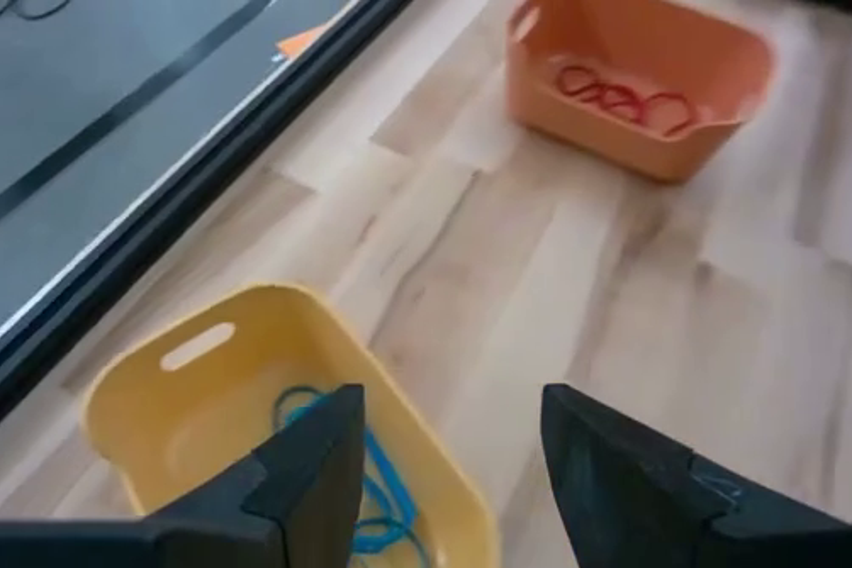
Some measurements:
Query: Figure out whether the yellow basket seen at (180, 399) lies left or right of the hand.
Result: left
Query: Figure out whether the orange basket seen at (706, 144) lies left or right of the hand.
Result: right
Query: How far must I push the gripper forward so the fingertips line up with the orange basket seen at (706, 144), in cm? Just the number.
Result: 23.5
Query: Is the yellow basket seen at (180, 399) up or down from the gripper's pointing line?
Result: down
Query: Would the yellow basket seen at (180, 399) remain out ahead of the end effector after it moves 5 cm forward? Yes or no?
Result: Yes.
